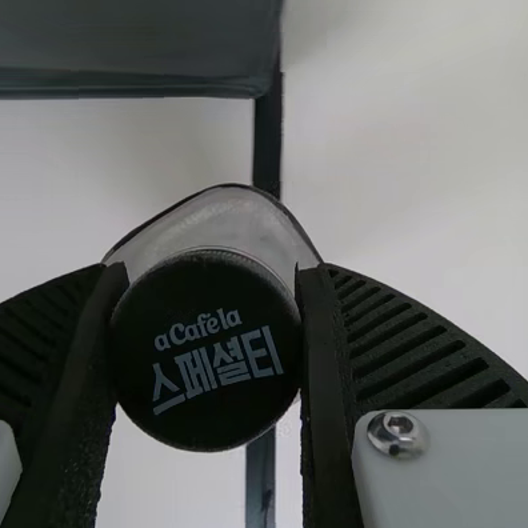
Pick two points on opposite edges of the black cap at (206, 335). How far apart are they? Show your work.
Physical size ≈ 3.9 cm
Edges: (206, 251), (206, 450)
Apparent size = 450 - 251 = 199 px
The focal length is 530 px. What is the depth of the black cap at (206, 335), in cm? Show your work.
Depth = focal length · physical size / apparent size = 530 · 3.9 / 199 = 10.4 cm
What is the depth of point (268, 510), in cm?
31.4
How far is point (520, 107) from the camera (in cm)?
34.4
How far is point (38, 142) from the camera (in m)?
0.326
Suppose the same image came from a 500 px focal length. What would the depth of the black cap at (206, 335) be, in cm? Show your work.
Depth = focal length · physical size / apparent size = 500 · 3.9 / 199 = 9.8 cm
